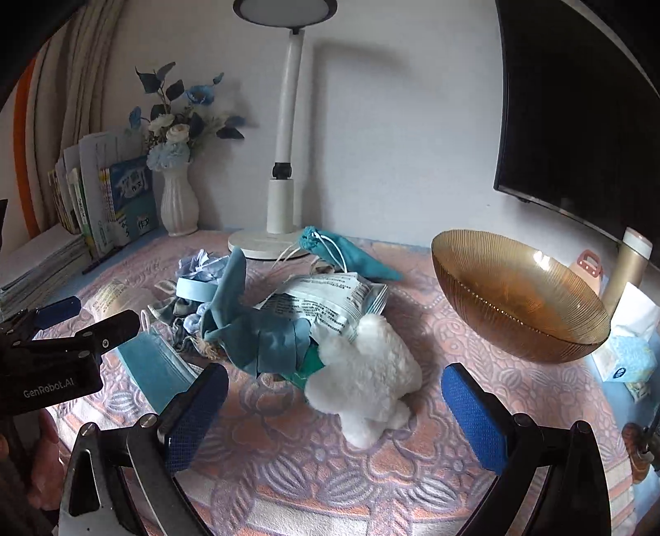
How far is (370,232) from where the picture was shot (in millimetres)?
512

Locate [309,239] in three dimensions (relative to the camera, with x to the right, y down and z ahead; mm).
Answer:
(-26, -59, 283)

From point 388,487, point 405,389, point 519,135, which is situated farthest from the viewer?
point 519,135

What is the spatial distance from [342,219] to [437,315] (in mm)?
300

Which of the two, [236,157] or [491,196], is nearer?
[491,196]

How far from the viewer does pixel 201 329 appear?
18.2 cm

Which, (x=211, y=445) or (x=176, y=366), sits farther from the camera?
(x=176, y=366)

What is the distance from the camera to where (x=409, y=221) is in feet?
1.59

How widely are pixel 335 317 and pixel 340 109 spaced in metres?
0.41

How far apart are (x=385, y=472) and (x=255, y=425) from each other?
9.9cm

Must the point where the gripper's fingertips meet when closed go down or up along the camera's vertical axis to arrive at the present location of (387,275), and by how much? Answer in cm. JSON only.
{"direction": "up", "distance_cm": 5.7}

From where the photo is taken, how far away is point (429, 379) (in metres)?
0.21

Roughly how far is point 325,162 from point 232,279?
1.162ft

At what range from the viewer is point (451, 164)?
407 mm

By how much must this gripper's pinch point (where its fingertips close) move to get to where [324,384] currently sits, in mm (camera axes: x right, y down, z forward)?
(-7, 21, 22)

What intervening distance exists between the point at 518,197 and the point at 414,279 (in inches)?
9.44

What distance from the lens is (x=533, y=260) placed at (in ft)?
1.07

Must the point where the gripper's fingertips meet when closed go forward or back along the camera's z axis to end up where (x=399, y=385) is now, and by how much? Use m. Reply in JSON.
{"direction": "forward", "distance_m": 0.037}

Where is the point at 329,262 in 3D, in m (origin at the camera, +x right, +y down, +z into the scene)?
(-0.004, -0.035, 0.295)

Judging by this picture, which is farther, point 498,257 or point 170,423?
point 498,257

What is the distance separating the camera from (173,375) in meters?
0.17

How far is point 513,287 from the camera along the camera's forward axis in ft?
1.12

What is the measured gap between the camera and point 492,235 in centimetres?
35.5

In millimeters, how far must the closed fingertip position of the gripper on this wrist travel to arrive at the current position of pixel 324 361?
43

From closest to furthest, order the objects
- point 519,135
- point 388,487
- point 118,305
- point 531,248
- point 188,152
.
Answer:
point 388,487
point 118,305
point 519,135
point 531,248
point 188,152

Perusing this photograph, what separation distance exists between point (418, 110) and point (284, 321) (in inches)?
17.20

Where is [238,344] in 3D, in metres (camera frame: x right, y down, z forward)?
(-0.075, 0.041, 0.190)
